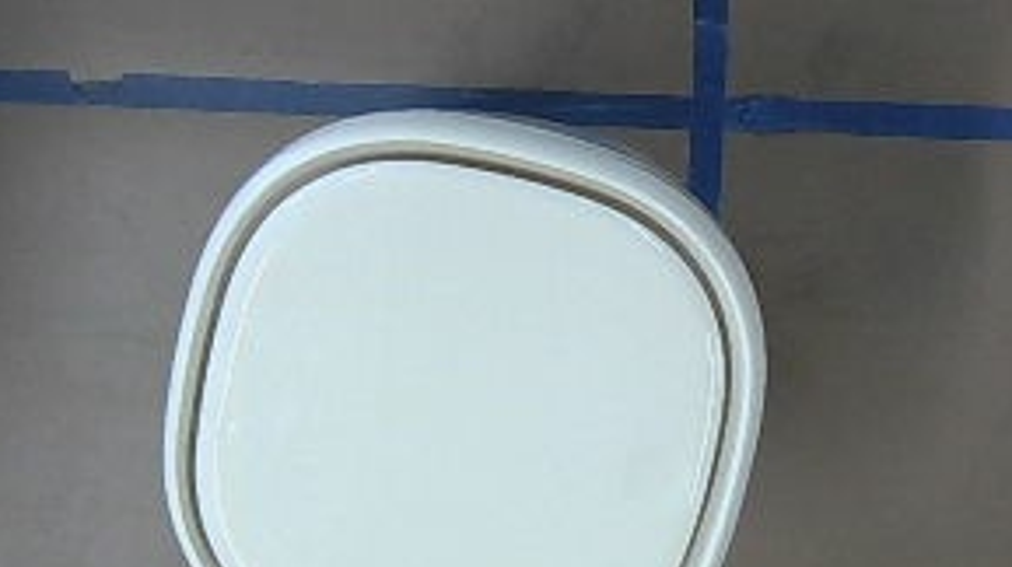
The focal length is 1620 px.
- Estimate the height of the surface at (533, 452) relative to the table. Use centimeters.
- about 14 cm
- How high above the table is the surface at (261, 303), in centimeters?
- about 14 cm
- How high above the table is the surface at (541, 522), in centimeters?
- about 14 cm
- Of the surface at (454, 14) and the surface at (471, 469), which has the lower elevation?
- the surface at (454, 14)
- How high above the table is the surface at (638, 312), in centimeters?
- about 14 cm
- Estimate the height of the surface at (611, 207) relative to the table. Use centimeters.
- about 14 cm
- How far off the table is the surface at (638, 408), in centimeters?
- about 14 cm
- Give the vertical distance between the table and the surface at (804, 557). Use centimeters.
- about 0 cm
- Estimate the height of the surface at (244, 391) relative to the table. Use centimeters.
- about 14 cm
